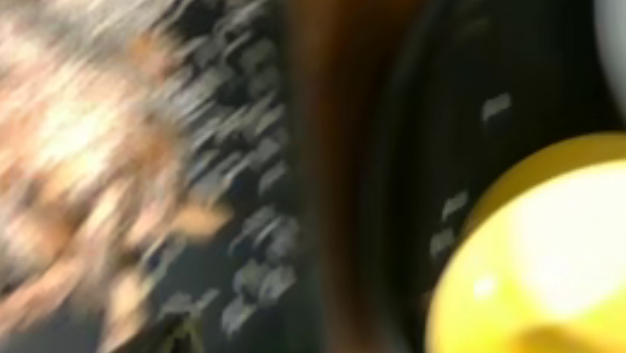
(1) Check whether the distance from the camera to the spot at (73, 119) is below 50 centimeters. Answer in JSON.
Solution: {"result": true}
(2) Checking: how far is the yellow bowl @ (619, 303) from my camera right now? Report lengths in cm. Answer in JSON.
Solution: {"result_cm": 28.7}
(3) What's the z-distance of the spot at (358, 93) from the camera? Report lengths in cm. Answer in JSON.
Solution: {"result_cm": 27.8}
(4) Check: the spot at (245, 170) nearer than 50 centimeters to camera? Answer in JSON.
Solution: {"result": true}
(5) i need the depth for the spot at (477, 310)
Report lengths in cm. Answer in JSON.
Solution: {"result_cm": 27.6}
